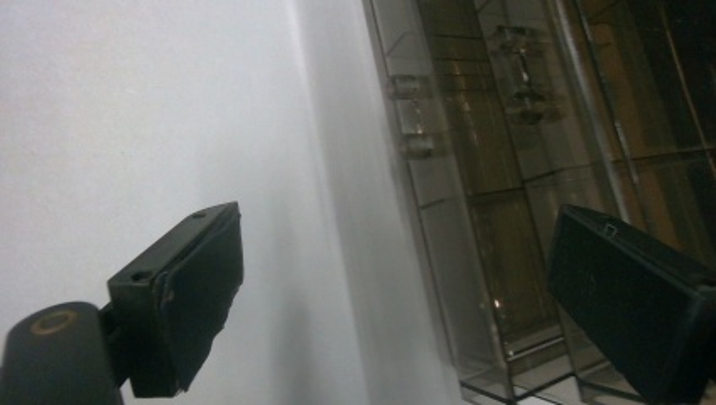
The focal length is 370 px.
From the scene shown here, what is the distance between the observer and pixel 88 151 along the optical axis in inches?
5.93

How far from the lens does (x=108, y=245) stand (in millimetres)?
146

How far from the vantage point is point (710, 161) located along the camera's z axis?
0.188m

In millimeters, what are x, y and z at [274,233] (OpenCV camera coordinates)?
(-39, 15, 171)

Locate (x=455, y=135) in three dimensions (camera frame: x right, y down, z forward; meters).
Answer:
(0.044, -0.030, 0.165)

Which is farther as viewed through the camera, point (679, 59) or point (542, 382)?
point (679, 59)

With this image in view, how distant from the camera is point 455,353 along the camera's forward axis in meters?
0.181

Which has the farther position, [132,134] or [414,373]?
[414,373]

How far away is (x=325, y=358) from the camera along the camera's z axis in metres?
0.167

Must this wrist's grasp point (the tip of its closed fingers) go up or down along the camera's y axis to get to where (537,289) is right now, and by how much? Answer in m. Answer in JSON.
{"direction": "down", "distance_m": 0.025}

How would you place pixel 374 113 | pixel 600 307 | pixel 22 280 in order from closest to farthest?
pixel 600 307 < pixel 22 280 < pixel 374 113

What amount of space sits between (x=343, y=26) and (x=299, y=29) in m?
0.027

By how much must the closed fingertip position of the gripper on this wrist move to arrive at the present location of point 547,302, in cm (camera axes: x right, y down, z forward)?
(5.6, 2.8, 1.3)

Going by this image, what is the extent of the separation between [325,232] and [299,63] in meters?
0.091

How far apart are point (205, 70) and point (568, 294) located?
0.174 meters

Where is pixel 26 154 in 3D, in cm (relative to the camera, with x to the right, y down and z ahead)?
(-13.0, -1.9, 14.3)

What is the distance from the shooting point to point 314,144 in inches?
7.37

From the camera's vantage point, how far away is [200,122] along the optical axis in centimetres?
16.9

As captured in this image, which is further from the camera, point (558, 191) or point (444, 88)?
point (444, 88)

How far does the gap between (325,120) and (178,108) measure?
7.0 cm

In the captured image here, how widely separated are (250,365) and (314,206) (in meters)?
0.076

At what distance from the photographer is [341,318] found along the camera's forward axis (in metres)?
0.173

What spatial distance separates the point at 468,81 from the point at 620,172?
7.1 cm

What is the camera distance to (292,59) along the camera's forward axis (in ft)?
0.633

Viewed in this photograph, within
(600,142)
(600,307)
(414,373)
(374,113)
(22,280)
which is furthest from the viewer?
(374,113)

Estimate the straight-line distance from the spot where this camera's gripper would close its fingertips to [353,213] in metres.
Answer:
0.075

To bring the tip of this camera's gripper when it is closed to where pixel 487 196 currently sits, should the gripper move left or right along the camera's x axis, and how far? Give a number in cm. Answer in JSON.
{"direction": "right", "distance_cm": 4.5}
